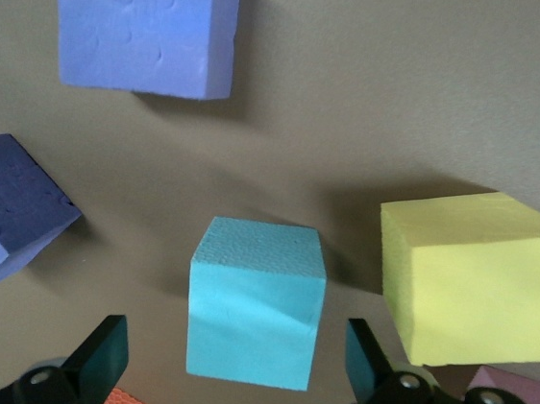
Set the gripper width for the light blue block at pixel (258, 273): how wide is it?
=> roughly 5.8 cm
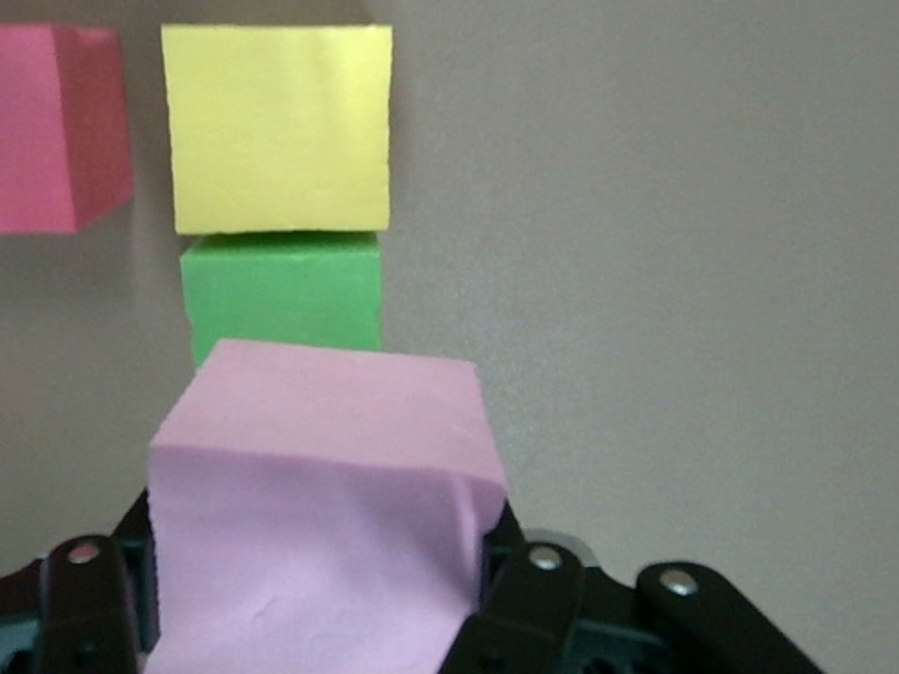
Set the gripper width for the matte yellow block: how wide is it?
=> roughly 6.1 cm
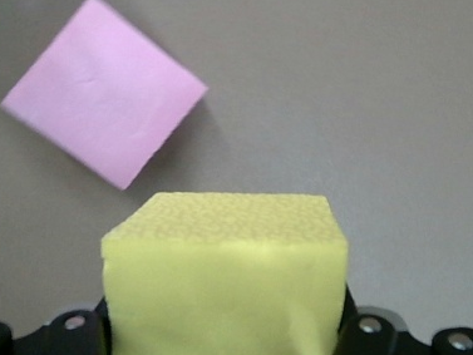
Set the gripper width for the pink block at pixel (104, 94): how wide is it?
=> roughly 6.2 cm
